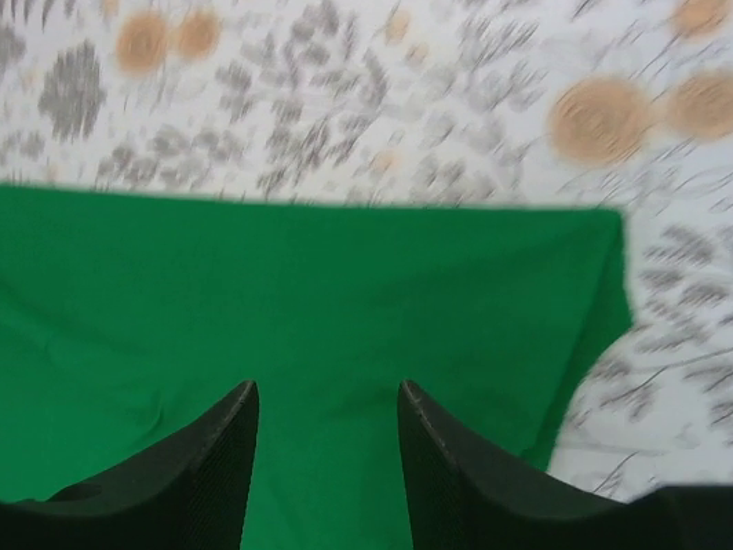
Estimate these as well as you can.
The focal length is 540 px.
hand lateral shift for the green cloth near (69,327) (cm) = left by 16.2
the green cloth near (69,327) forward distance from tips along the tool axis (cm) = 13.1
